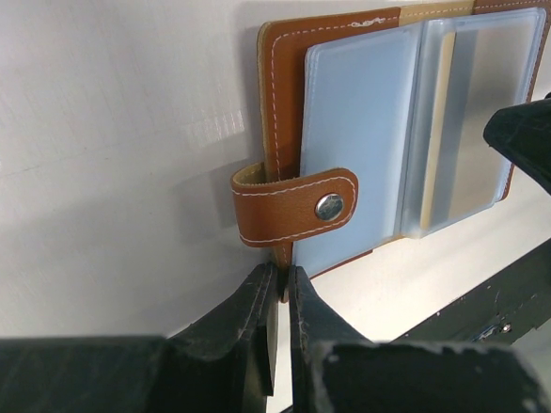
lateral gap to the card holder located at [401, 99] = 43 millimetres to the right
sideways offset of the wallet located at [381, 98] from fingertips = 34 millimetres to the right
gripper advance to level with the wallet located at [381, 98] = 35 millimetres
